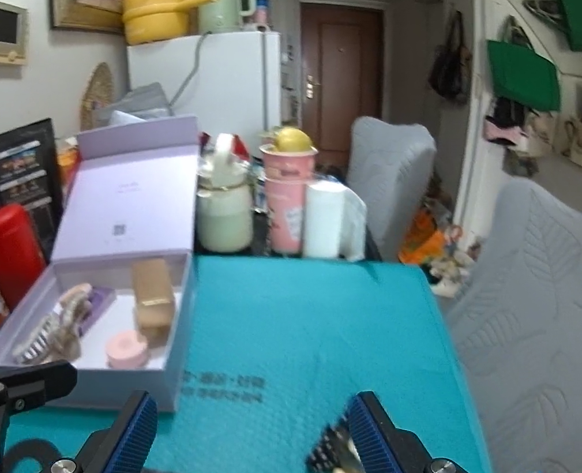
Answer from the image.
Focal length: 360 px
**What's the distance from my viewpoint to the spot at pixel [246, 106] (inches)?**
44.3 inches

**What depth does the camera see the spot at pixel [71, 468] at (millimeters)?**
58 millimeters

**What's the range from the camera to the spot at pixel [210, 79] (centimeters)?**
107.5 centimeters

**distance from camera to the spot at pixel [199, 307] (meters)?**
0.449 meters

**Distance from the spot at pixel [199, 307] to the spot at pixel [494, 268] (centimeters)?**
43.8 centimeters

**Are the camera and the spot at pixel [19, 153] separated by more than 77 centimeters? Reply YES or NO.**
NO

